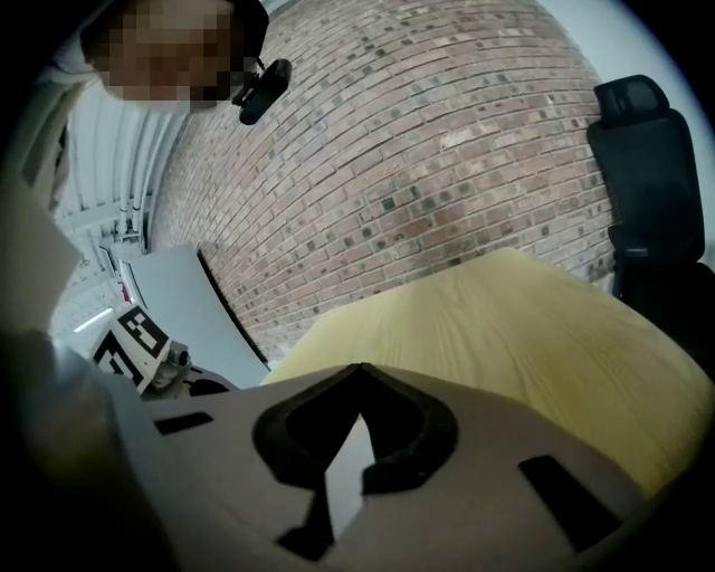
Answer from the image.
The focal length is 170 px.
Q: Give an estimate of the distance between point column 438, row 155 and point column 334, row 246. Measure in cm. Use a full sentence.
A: distance from point column 438, row 155 to point column 334, row 246 is roughly 52.7 centimeters
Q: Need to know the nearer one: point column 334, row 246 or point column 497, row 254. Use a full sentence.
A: Comparing point column 334, row 246 with point column 497, row 254, the nearer to the camera is point column 497, row 254.
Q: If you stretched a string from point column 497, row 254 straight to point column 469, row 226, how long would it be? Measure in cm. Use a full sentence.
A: From point column 497, row 254 to point column 469, row 226 it is 22.0 centimeters.
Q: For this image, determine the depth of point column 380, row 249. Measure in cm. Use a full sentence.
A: In camera coordinates, point column 380, row 249 has a depth of 65.5 centimeters.
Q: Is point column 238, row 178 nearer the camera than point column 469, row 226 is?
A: no
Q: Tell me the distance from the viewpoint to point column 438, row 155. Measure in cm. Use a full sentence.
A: Judging by eye, point column 438, row 155 is 46.3 centimeters from the camera.
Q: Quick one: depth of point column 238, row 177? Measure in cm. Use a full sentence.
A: From where the picture was taken, point column 238, row 177 is about 71.3 centimeters away.
